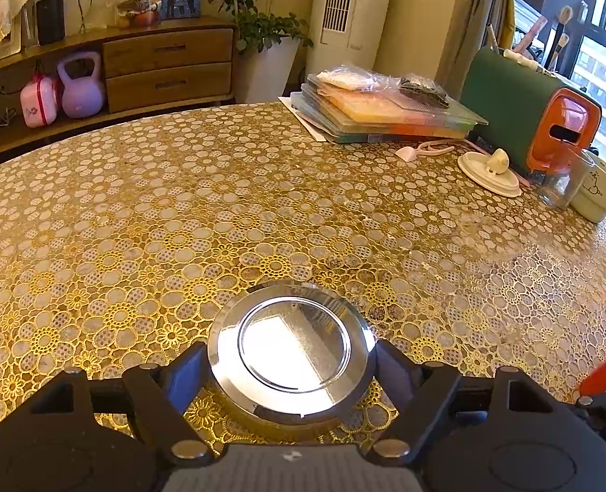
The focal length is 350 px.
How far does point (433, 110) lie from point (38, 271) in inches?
15.94

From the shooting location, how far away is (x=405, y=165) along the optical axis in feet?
1.129

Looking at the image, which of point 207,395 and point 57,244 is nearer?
point 207,395

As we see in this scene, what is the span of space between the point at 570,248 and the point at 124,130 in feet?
1.653

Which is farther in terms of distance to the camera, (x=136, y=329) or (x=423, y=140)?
(x=423, y=140)

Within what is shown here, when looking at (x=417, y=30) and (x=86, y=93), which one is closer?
(x=86, y=93)

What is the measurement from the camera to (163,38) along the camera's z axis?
40.60 inches

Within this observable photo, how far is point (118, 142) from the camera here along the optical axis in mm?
310

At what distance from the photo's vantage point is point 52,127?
39.77 inches

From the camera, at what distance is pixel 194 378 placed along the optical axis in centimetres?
11.7

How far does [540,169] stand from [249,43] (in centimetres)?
121.1

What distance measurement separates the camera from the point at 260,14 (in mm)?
1225

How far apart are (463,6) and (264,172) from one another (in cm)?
142.6

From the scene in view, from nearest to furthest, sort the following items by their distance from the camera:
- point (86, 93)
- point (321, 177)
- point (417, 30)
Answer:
point (321, 177) → point (86, 93) → point (417, 30)

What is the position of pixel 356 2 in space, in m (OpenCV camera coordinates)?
(0.238, -1.051, 1.209)

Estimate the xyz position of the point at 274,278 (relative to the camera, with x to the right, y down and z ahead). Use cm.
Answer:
(-1.7, 1.9, 20.6)

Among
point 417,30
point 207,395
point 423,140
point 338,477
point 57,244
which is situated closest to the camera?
point 338,477

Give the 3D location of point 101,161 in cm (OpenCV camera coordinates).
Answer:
(-19.0, -8.3, 28.1)

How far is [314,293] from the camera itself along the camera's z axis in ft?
0.552

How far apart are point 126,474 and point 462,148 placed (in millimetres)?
471

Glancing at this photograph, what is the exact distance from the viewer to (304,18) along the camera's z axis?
54.25 inches

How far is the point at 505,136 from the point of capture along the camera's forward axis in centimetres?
36.7

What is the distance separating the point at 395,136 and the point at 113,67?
113.9 centimetres
